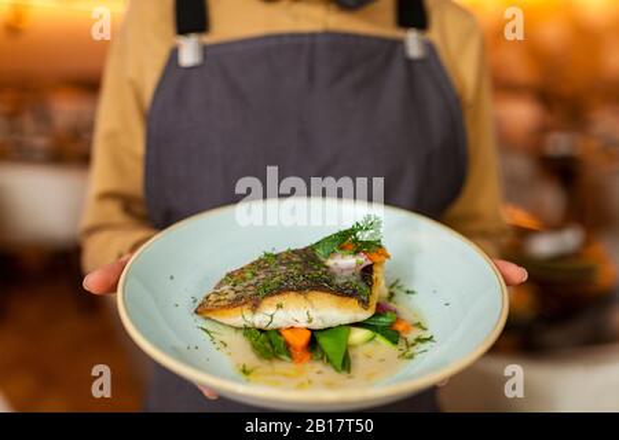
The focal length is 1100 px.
Prompt: the cooked fish fillet vs the gray apron, which is further away
Response: the gray apron

Prompt: Estimate the cooked fish fillet's real width, not how big it looks in the image. Answer in metres.
Response: around 0.057 m

Prompt: how long is the turquoise plate rim actually, not in the image
Answer in metres.
Response: around 0.230 m

Prompt: How far away does the turquoise plate rim sit from the point where this was shot? Answer in metres.
Response: around 0.692 m

Prompt: How much length does the cooked fish fillet have? Answer in metres.
Response: around 0.138 m

